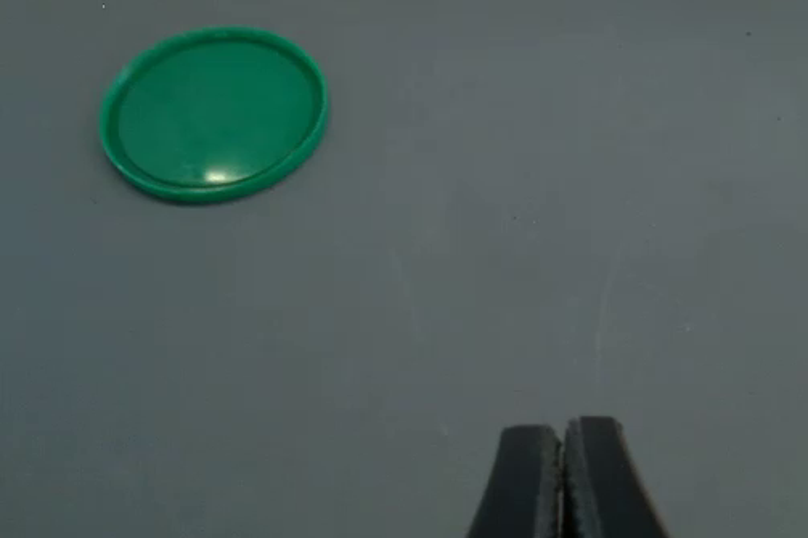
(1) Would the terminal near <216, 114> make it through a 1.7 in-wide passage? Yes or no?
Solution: No.
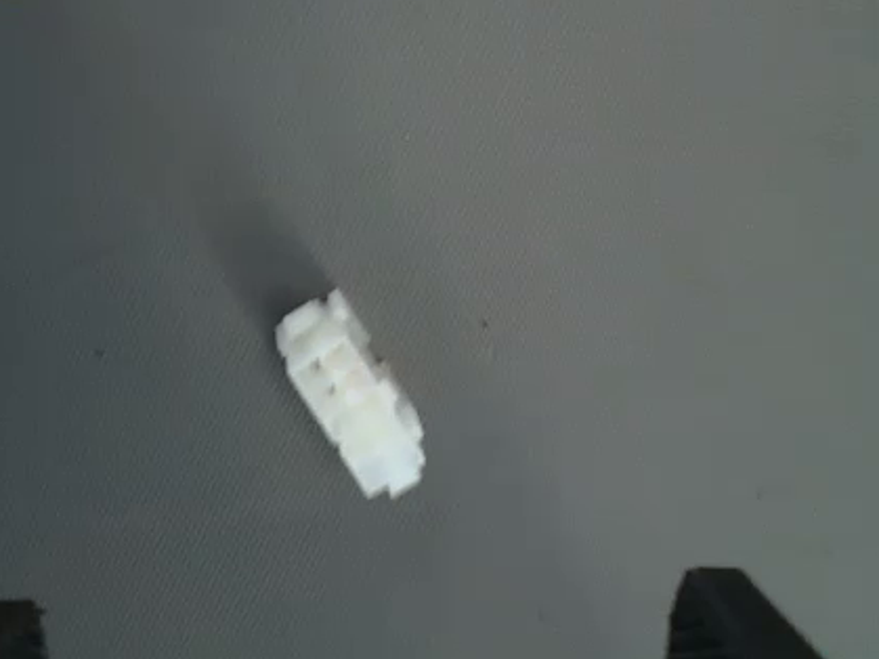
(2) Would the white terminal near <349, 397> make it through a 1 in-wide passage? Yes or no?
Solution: Yes.
